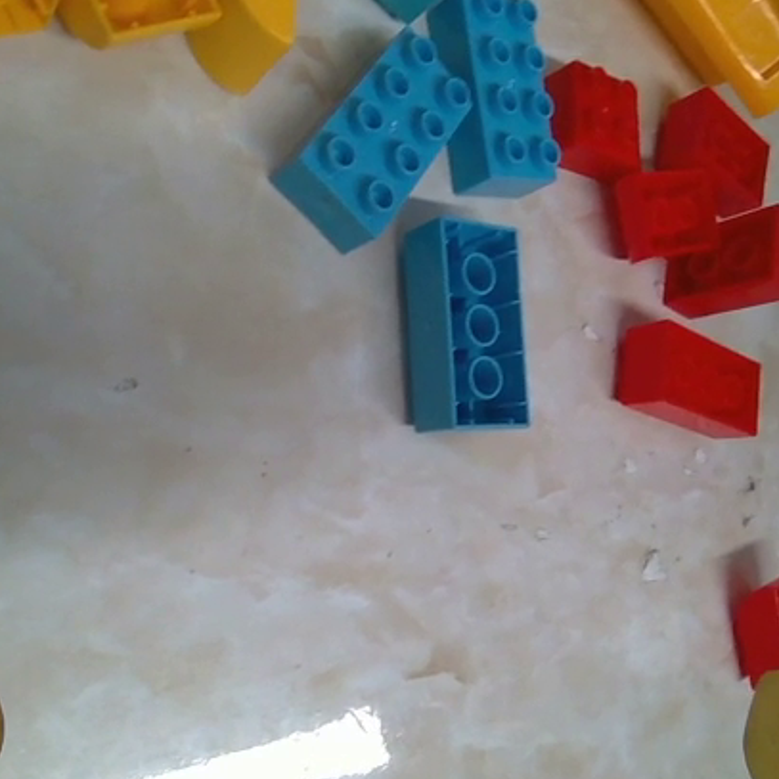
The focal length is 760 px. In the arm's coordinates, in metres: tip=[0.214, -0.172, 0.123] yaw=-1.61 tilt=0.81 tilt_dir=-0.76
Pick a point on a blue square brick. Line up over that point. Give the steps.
Blue square brick: pixel (353, 177)
Going straight down, the gripper lands at: (112, 610)
Offset right in the picture ≈ 0.053 m
Offset up in the picture ≈ 0.118 m
Picture right, in the arm's axes = (cos(yaw), sin(yaw)) = (cos(-1.61), sin(-1.61)) = (-0.039, -0.999)
Picture up, in the arm's axes = (-sin(yaw), cos(yaw)) = (0.999, -0.039)
Move = offset right × picture right + offset up × picture up = 0.053 × (-0.039, -0.999) + 0.118 × (0.999, -0.039) = (0.116, -0.058) m
Goal = tip + move = (0.214, -0.172) + (0.116, -0.058) = (0.330, -0.230) m
Distance to move = √(0.116² + (-0.058)²) = 0.130 m
Lined up already (within 0.02 m)? 0.130 ≥ 0.02, so no
